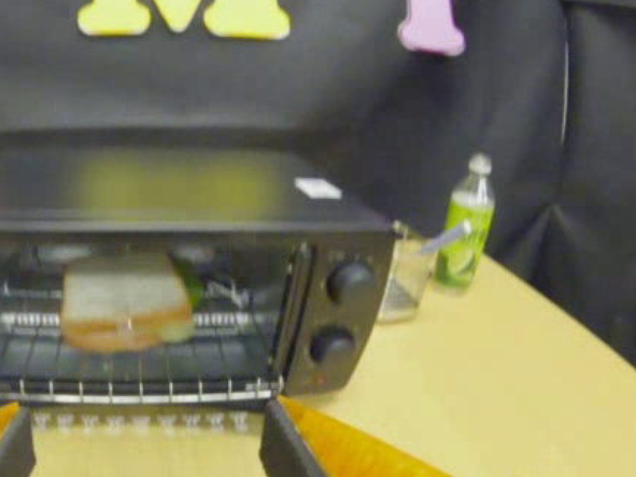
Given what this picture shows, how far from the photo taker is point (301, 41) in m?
0.75

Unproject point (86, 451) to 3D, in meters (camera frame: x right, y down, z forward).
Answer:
(-0.151, 0.176, 0.281)

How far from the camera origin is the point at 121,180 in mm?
348

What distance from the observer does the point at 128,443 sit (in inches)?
11.83

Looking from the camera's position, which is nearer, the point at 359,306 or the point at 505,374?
the point at 359,306

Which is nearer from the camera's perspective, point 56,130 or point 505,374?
point 505,374

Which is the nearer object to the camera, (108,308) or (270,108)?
(108,308)

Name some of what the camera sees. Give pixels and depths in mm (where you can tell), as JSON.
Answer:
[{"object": "clear cup", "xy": [412, 270]}, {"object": "green bottle", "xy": [467, 225], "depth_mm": 493}, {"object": "black toaster oven", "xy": [159, 196], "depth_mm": 323}]

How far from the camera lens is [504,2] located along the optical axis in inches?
35.87

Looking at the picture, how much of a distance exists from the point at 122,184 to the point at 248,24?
51.3 cm

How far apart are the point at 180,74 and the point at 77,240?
51.8 cm

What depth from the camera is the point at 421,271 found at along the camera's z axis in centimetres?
52.6

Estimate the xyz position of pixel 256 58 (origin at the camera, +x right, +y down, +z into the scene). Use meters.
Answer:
(-0.081, -0.330, 0.724)

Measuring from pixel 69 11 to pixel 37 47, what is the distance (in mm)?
85

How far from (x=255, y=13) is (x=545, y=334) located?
68.2 cm

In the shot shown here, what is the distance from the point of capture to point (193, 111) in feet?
2.27

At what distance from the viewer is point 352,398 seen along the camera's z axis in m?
0.39

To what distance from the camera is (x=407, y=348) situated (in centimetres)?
47.9
